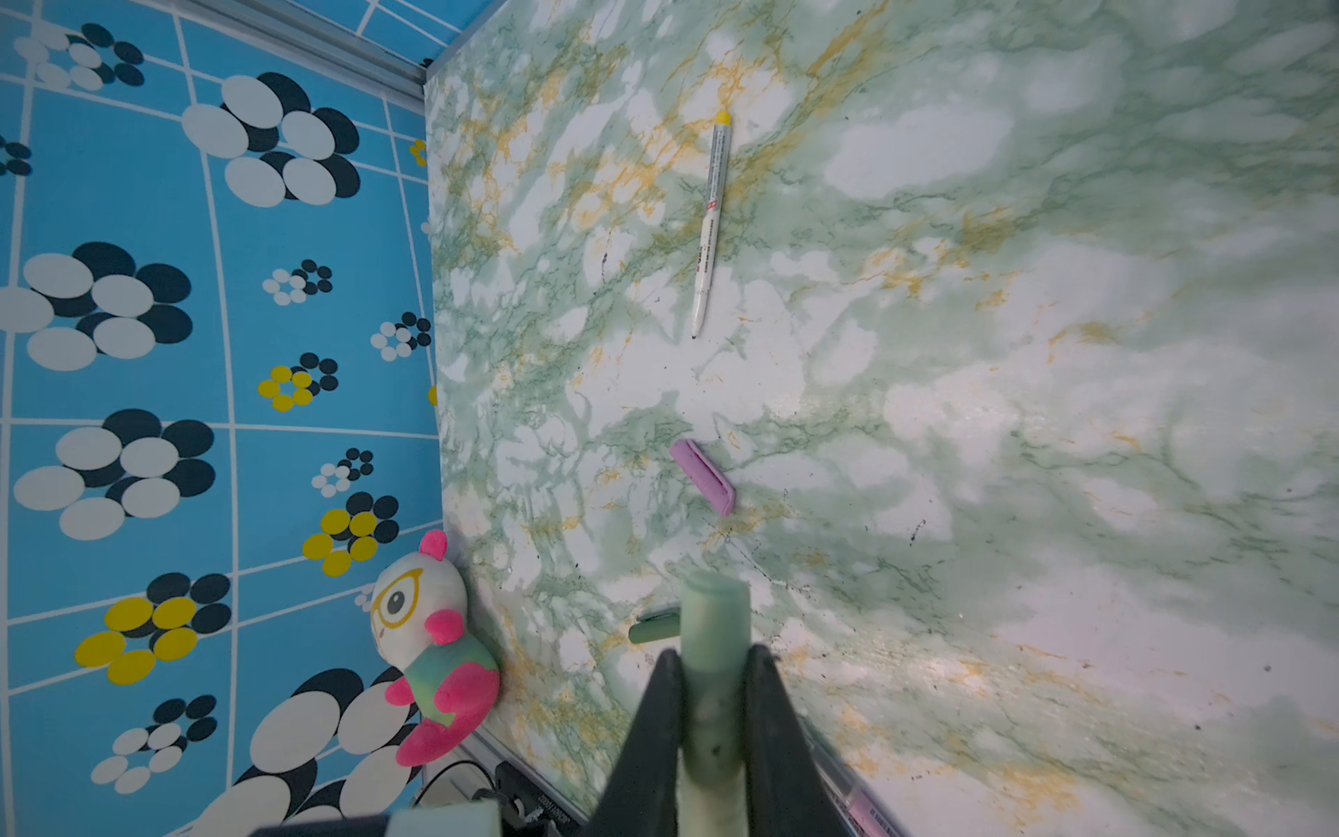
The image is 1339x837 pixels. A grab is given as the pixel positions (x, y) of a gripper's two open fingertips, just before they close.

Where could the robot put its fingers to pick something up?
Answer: [[676, 433], [741, 517]]

